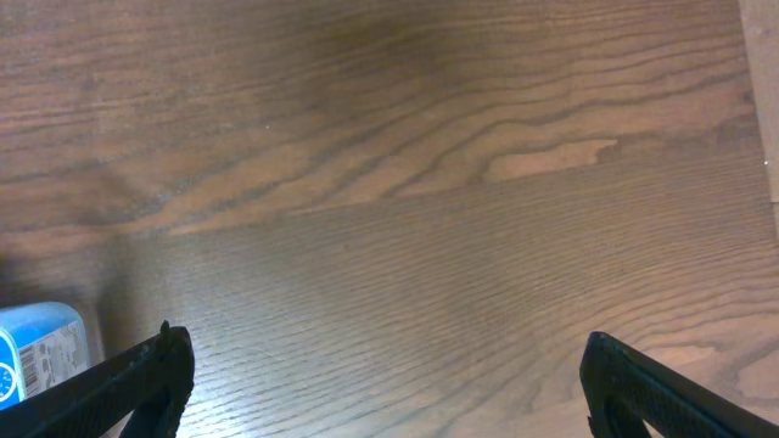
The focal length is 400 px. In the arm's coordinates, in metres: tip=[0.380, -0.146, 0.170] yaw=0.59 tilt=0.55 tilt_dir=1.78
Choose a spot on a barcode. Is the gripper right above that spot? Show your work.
Barcode: pixel (28, 352)
Spot straight below the gripper: (327, 288)
Error right in the image ≈ -0.148 m
Error up in the image ≈ -0.025 m
Image right, in the arm's axes = (cos(yaw), sin(yaw)) = (cos(0.59), sin(0.59)) = (0.831, 0.556)
Image up, in the arm's axes = (-sin(yaw), cos(yaw)) = (-0.556, 0.831)
Move = error right × image right + error up × image up = -0.148 × (0.831, 0.556) + (-0.025) × (-0.556, 0.831) = (-0.109, -0.103) m
New position = tip + move = (0.380, -0.146) + (-0.109, -0.103) = (0.271, -0.249) m
Length of the move = √((-0.109)² + (-0.103)²) = 0.150 m
Lined up (within 0.02 m)? 0.150 ≥ 0.02, so no
